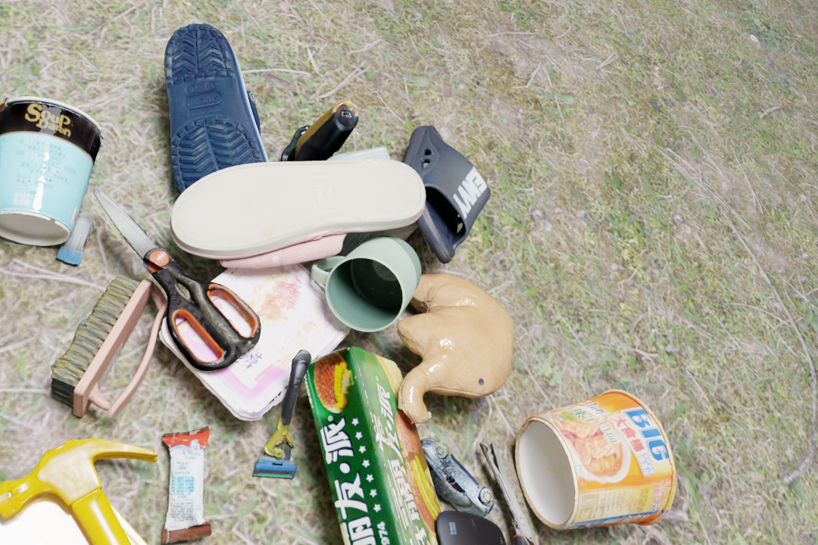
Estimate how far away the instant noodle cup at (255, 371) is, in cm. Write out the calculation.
Opposite edges: (196, 377), (307, 269)
Real span across the view ≈ 16.2 cm
Span in pixels = √((307 - 196)² + (377 - 269)²) = 155 px
Focal length ≈ 690 px
Depth = focal length × real span / span in pixels = 690 × 16.2 / 155 = 72.1 cm
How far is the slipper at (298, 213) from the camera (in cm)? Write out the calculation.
Opposite edges: (170, 218), (425, 207)
Real span across the view ≈ 27.2 cm
Span in pixels = √((425 - 170)² + (218 - 207)²) = 255 px
Depth = focal length × real span / span in pixels = 690 × 27.2 / 255 = 73.6 cm
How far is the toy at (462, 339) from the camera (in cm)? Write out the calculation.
Opposite edges: (422, 274), (422, 422)
Real span across the view ≈ 16.6 cm
Span in pixels = 422 - 274 = 148 px
Depth = focal length × real span / span in pixels = 690 × 16.6 / 148 = 77.4 cm
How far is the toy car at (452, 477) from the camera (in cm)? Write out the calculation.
Opposite edges: (420, 439), (491, 510)
Real span across the view ≈ 10.7 cm
Span in pixels = √((491 - 420)² + (510 - 439)²) = 100 px
Depth = focal length × real span / span in pixels = 690 × 10.7 / 100 = 73.8 cm
